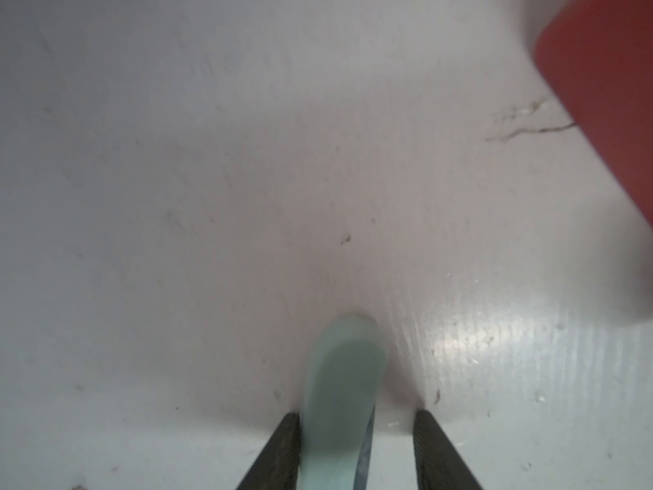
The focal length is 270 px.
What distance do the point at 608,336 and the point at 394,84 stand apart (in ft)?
0.300

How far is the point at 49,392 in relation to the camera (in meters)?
0.092

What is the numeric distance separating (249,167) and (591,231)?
91 millimetres

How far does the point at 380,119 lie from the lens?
67 millimetres

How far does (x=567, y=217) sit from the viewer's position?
0.228ft

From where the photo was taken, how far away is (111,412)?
0.094 meters

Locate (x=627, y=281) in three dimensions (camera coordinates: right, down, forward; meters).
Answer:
(0.083, 0.009, 0.073)

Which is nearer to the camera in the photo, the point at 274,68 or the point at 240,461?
the point at 274,68

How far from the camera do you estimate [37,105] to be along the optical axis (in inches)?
2.78

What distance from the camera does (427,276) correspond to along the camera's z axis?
0.249 feet

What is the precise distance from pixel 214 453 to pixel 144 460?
0.026 m

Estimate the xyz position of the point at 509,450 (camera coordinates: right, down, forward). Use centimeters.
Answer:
(6.4, 6.7, 9.1)

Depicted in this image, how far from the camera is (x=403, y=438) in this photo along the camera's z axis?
91 mm

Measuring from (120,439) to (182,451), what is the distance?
0.022 metres

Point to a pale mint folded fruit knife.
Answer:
(342, 382)

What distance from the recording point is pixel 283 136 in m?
0.069

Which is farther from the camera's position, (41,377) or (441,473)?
(41,377)
